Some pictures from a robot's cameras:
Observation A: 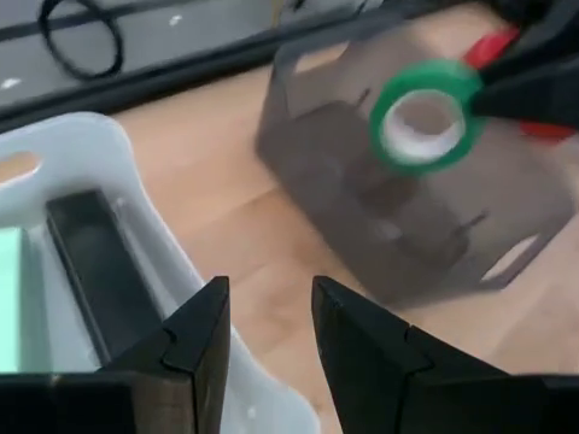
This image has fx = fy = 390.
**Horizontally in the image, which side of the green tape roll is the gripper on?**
Left

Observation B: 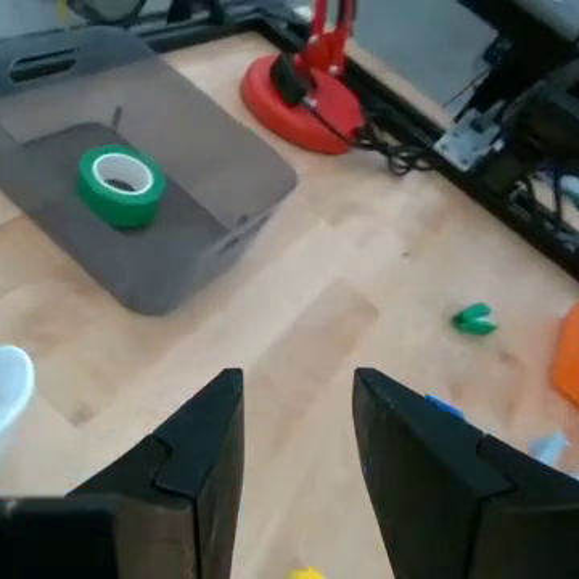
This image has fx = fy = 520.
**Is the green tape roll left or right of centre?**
Left

